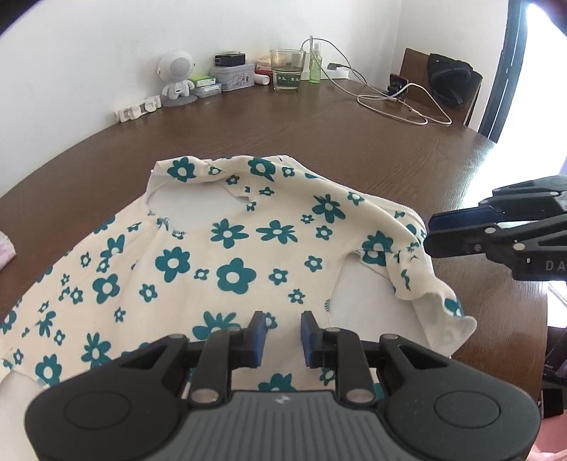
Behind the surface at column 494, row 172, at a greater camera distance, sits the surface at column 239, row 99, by 5.1 inches.
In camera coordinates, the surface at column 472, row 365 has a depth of 5.9 inches.
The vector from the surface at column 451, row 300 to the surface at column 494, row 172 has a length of 16.5 inches.
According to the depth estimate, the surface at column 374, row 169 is 12.4 inches from the camera.
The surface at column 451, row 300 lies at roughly 6.0 inches from the camera.
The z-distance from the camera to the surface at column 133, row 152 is 13.3 inches.
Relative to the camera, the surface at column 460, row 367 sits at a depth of 2.4 inches.
